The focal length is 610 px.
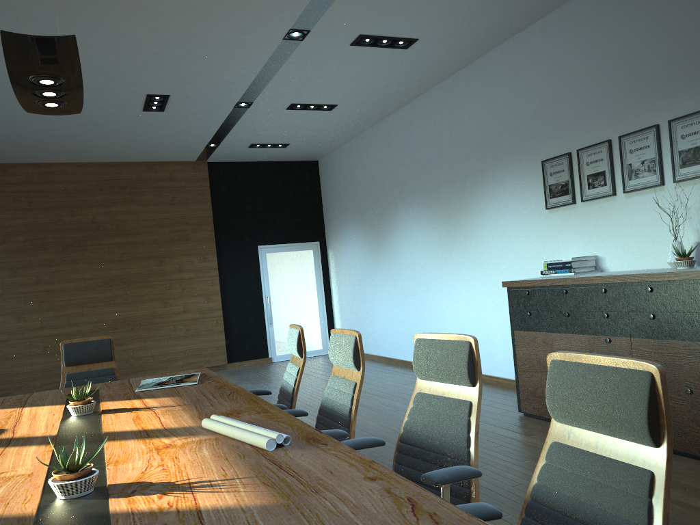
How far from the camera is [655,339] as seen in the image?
4.13 meters

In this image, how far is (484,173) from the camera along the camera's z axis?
6.90 metres

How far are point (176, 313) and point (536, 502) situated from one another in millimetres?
9364

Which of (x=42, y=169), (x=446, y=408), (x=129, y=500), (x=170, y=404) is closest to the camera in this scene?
(x=129, y=500)

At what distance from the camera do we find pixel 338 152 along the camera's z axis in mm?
10661

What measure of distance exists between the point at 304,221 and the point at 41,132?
4.78m

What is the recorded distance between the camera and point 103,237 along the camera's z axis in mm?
9989

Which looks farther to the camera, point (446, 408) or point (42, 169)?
point (42, 169)

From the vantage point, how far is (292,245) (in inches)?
447

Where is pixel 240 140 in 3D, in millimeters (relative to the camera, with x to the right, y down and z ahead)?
(-1713, -2342, 9456)

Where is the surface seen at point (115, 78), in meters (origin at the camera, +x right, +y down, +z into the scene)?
(-2.46, -2.21, 6.34)

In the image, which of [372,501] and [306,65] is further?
[306,65]

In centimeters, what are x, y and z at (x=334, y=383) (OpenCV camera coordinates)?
(-8, 51, 331)

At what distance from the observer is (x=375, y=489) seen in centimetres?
169

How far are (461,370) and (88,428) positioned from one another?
1.80 meters

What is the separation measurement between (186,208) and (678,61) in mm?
7985

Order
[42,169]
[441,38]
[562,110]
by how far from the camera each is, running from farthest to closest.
[42,169], [441,38], [562,110]

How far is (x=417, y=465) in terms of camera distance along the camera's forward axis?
2.55 metres

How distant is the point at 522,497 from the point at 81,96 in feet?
11.2

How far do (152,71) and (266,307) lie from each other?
219 inches

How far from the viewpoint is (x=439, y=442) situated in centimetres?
246

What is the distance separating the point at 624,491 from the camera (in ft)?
4.89

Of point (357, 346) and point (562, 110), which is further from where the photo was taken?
point (562, 110)
